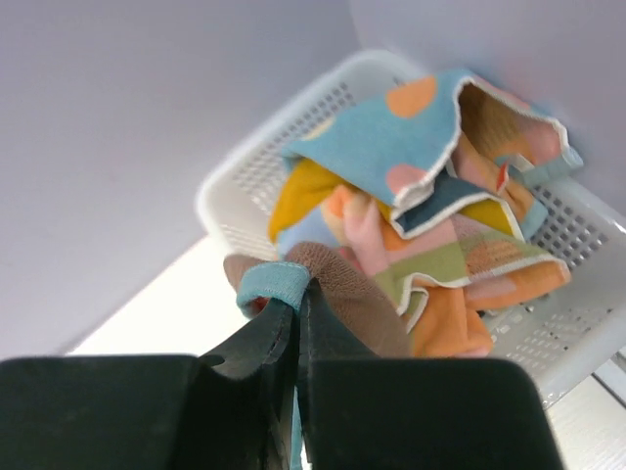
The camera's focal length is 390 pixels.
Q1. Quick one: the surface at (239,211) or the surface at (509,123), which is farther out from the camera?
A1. The surface at (239,211)

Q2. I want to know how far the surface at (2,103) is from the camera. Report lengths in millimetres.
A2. Around 280 millimetres

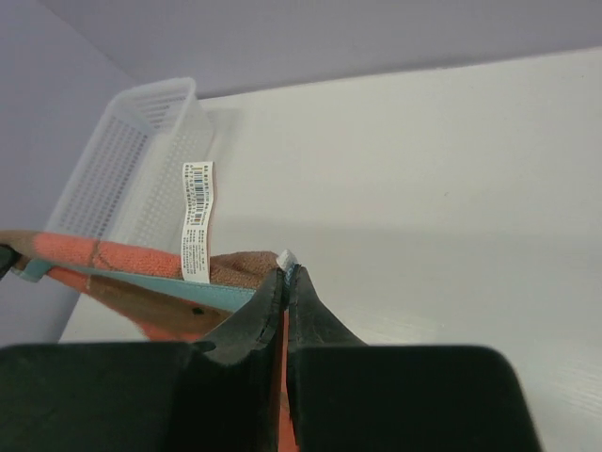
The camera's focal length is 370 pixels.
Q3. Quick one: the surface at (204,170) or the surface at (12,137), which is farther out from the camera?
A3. The surface at (12,137)

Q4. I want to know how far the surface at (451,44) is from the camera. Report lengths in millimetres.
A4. Around 480 millimetres

